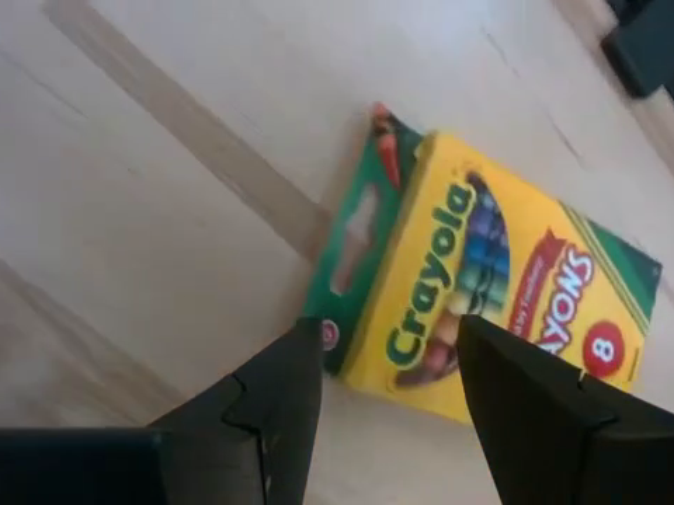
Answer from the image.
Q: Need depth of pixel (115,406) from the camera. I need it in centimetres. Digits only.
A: 10.3
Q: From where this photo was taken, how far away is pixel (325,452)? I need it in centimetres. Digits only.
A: 11.9
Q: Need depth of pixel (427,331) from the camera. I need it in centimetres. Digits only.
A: 11.8
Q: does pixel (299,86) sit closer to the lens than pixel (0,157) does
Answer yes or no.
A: no
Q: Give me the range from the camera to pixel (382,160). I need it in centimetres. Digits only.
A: 12.4
